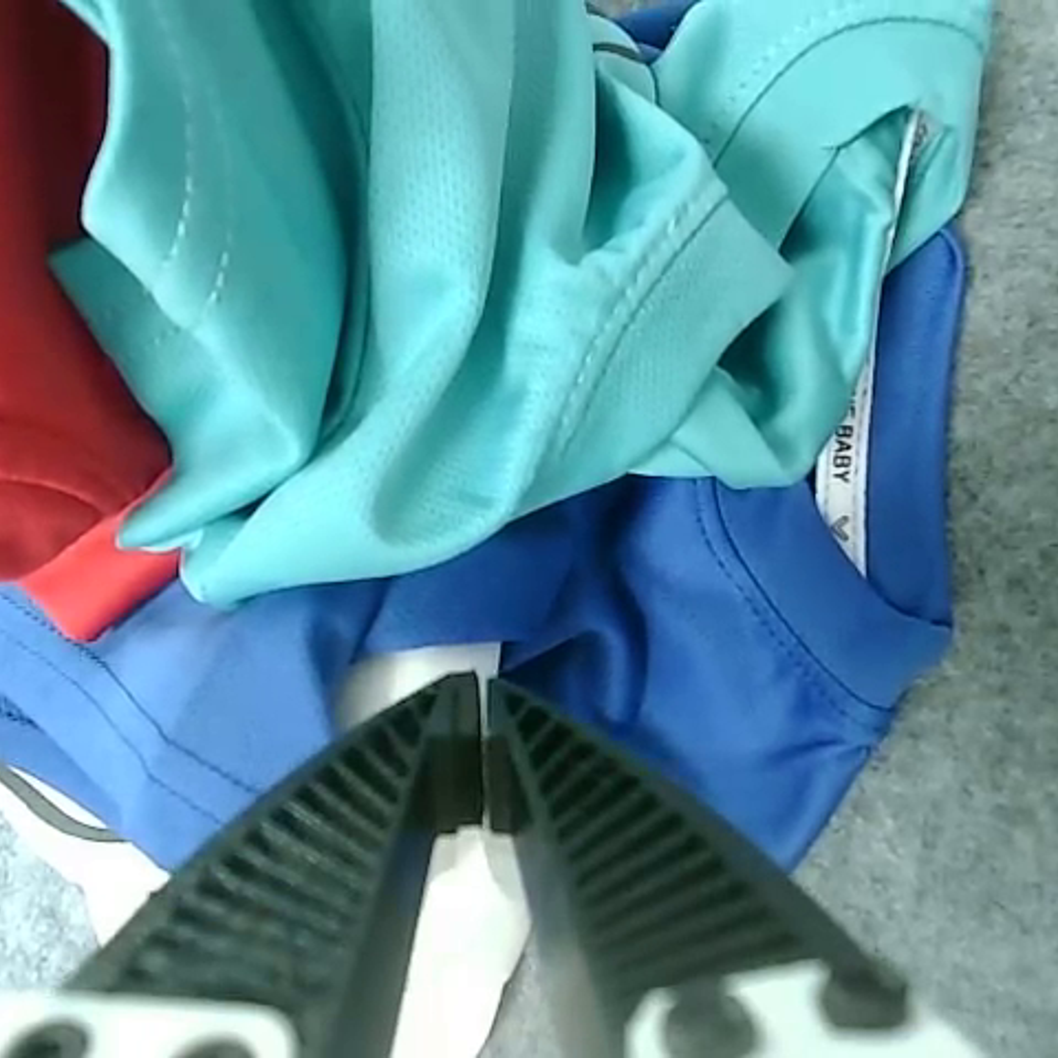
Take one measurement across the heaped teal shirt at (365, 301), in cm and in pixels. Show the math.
Physical size ~ 14.2 cm
Edges: (76, 301), (878, 301)
Size in the image = 878 - 76 = 802 px
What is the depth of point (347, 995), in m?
0.080
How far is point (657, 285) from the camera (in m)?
0.155
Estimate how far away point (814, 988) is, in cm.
7.8
